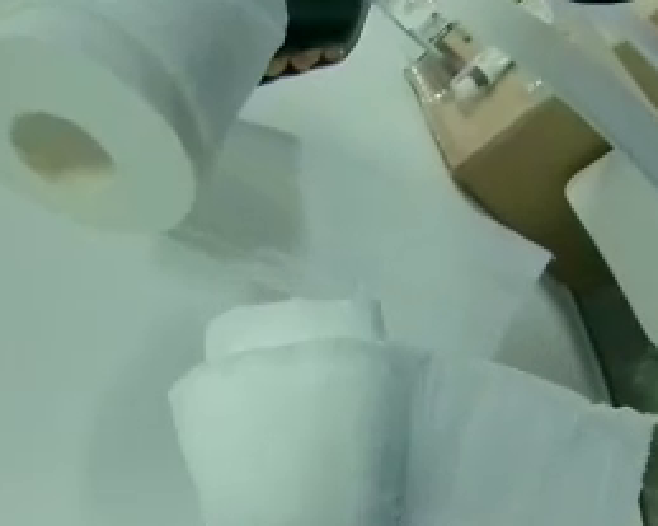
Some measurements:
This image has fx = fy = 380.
How far into the scene is the surface at (326, 146), counting from the camera? Tell me briefly.
Answer:
About 506 millimeters from the camera.
Point to any old roll, then give the depth in mm.
Answer:
(301, 514), 87 millimeters
